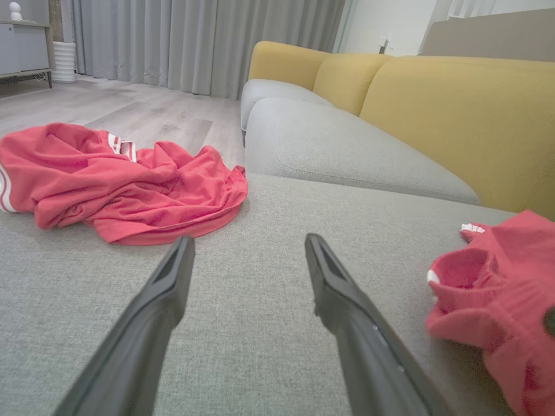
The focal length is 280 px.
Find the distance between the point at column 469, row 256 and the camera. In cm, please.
23.2 cm
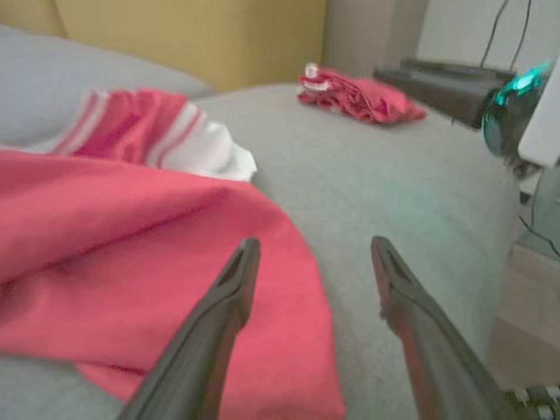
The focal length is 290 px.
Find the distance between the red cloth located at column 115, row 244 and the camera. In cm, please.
16.5 cm
